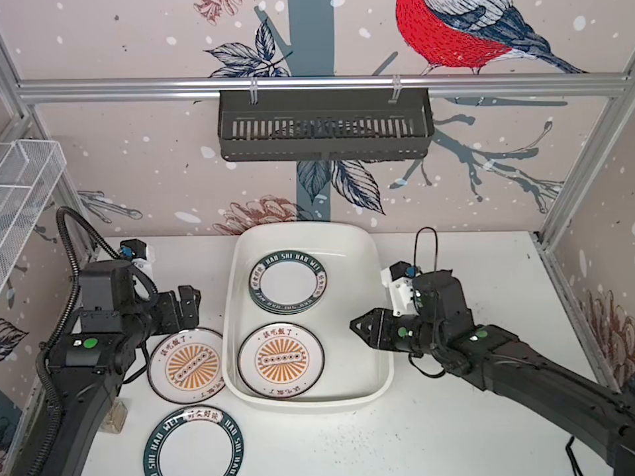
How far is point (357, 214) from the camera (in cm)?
122.9
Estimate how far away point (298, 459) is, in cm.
88.7
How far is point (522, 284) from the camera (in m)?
1.149
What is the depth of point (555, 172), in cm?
112.6
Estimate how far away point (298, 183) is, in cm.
116.3
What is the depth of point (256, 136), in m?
0.945
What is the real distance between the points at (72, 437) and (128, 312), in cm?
21.8
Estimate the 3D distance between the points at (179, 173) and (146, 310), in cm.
53.5
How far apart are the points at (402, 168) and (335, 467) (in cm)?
67.8
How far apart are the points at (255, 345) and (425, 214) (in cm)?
55.8
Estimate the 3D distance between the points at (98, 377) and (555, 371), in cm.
51.3
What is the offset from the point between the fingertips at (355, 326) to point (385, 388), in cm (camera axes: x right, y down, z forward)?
5.4, 11.5, 1.0
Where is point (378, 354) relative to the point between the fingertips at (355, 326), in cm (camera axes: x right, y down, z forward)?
6.2, 7.0, 12.2
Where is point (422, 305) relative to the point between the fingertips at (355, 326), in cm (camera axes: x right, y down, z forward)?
7.5, -4.6, -16.9
